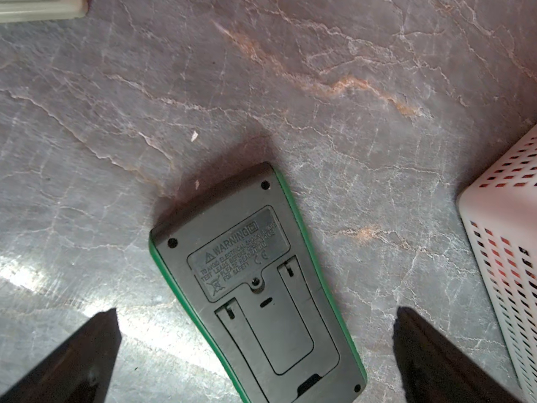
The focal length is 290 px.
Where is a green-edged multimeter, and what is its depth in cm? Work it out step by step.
Pixel: (233, 251)
Endpoints: (206, 339), (322, 275)
Apparent span = √((322 − 206)² + (339 − 275)²) = 132 px
True span ≈ 7.8 cm
Depth = focal length × true span ÷ apparent span = 290 × 7.8 ÷ 132 = 17.1 cm
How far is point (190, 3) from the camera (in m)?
0.172
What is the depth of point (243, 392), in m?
0.173
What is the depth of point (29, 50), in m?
0.149
